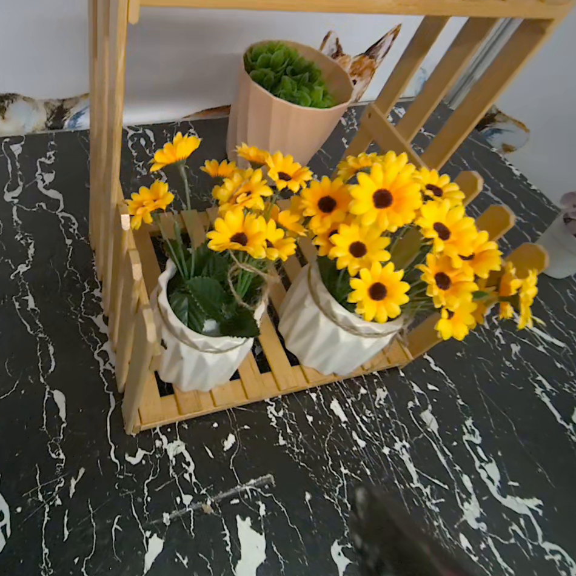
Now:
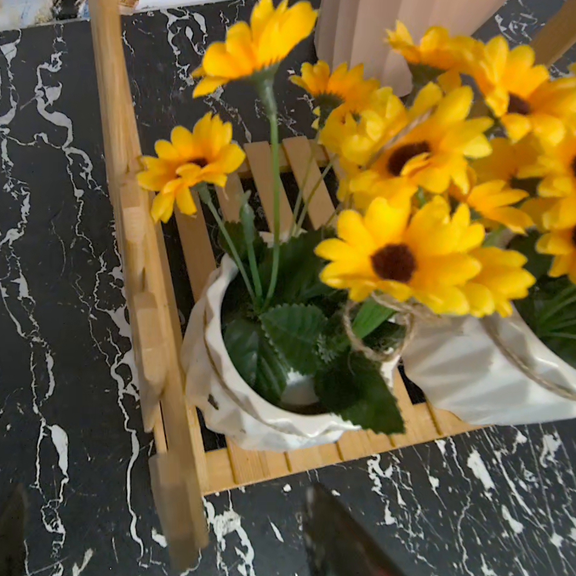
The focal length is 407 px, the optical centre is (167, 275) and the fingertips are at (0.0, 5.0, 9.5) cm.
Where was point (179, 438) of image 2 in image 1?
[138, 351]
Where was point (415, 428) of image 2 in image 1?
[290, 375]
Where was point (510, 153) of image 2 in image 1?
[295, 200]
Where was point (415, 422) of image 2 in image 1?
[291, 373]
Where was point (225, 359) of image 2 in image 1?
[169, 310]
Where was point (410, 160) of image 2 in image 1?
[243, 201]
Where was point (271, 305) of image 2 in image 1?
[192, 277]
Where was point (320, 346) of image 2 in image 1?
[223, 310]
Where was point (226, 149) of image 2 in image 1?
[165, 194]
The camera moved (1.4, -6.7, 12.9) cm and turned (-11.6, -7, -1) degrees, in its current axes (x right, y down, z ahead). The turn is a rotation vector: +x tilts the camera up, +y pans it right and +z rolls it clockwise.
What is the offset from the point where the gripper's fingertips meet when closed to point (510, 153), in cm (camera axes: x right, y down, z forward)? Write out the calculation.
In image 1: (295, 200)
Lens distortion: small
With the camera's turn undone = (295, 200) rotated by (11.6, 7, 1) degrees = (365, 107)
Parallax in x = 365 - 510 = -145 px
Pixels from centre = 365 - 167 = 198 px
Depth = (focal length × move right - pixels from centre × move ahead) / parallax = (407 × 1.4 - 198 × 12.9) / (-145) = (569.8 - 2554.2) / (-145) = -1984.4 / (-145) = 13.7 cm
Right of the camera ≈ 11.6 cm
Down from the camera ≈ -3.8 cm
From the fingertips = (right, down, depth) - fingertips = (11.6, -3.8, 13.7) - (0.0, 5.0, 9.5) = (11.6, -8.8, 4.2) cm
Between the fingers? no
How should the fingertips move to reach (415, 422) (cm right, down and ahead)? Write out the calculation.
In image 1: (291, 373)
Lens distortion: small
With the camera's turn undone = (291, 373) rotated by (11.6, 7, 1) degrees = (342, 294)
Parallax in y = 294 - 422 = -128 px
Pixels from centre = 294 - 275 = 19 px
Depth = (focal length × move down - pixels from centre × move ahead) / parallax = (407 × (-6.7) - 19 × 12.9) / (-128) = (-2726.9 - 245.1) / (-128) = -2972 / (-128) = 23.2 cm
Right of the camera ≈ 14.2 cm
Down from the camera ≈ 7.9 cm
From the fingertips = (right, down, depth) - fingertips = (14.2, 7.9, 23.2) - (0.0, 5.0, 9.5) = (14.2, 2.9, 13.7) cm
Between the fingers? no
